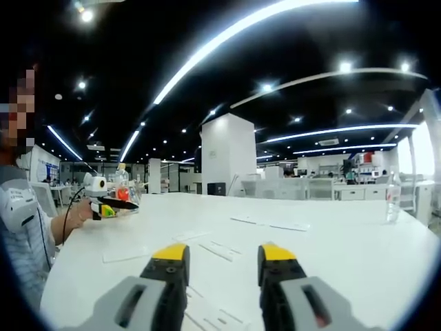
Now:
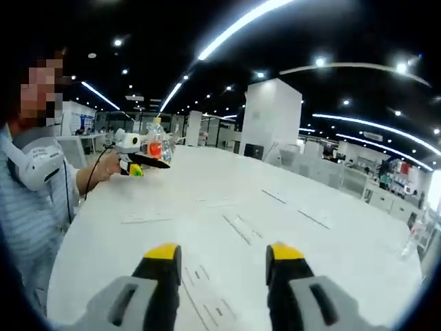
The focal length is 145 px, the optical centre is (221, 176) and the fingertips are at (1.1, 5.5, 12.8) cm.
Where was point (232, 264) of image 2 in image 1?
[220, 280]
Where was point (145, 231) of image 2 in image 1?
[127, 267]
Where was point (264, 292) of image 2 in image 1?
[257, 293]
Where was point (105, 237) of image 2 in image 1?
[89, 275]
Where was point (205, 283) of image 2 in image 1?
[200, 300]
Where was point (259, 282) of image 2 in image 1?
[249, 289]
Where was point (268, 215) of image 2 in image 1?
[242, 236]
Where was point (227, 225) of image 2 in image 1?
[205, 251]
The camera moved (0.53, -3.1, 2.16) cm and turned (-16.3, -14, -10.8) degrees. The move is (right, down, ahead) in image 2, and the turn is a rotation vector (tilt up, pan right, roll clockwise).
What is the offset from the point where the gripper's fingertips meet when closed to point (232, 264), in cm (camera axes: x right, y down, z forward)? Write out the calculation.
Same point in image 1: (220, 280)
Lens distortion: too large to triangulate
Estimated depth: about 18.9 cm
Right of the camera: about 1.6 cm
Down from the camera: about 13.1 cm
Offset = (right, down, depth) - fingertips = (1.6, 13.1, 18.9) - (1.1, 5.5, 12.8) = (0.5, 7.6, 6.1) cm
Between the fingers? no
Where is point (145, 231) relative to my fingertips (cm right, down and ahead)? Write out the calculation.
Same point in image 1: (127, 267)
Lens distortion: too large to triangulate
Estimated depth: about 22.5 cm
Right of the camera: about -13.8 cm
Down from the camera: about 9.9 cm
Offset = (right, down, depth) - fingertips = (-13.8, 9.9, 22.5) - (1.1, 5.5, 12.8) = (-14.9, 4.4, 9.7) cm
Between the fingers? no
